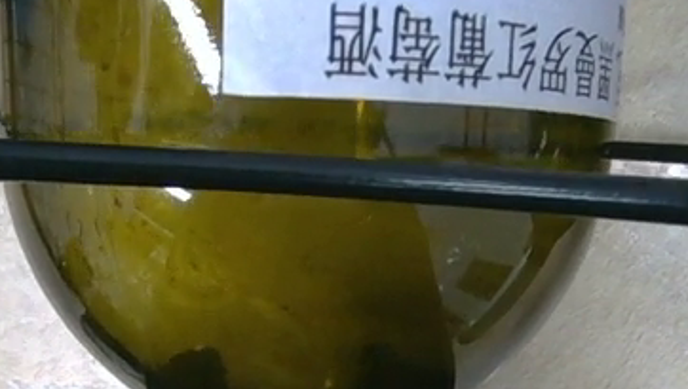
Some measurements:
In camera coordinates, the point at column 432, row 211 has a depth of 9 centimeters.
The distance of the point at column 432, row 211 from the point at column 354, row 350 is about 2 centimeters.
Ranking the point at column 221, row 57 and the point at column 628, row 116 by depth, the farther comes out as the point at column 628, row 116.
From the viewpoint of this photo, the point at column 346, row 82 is 9 centimeters away.
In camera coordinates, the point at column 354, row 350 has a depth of 10 centimeters.
